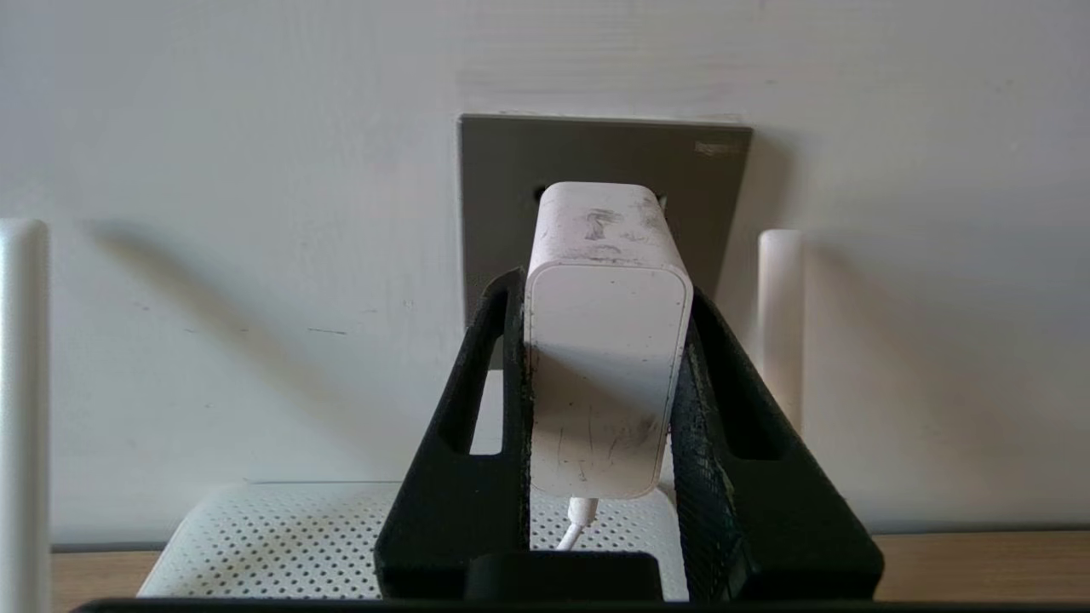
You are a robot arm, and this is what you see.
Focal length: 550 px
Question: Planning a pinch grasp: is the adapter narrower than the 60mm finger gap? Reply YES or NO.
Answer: YES

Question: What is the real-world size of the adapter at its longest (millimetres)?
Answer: about 69mm

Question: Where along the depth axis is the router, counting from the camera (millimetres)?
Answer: about 221mm

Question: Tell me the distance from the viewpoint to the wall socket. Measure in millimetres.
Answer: about 166mm

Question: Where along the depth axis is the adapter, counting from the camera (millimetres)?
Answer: about 101mm

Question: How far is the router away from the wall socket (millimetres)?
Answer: about 176mm

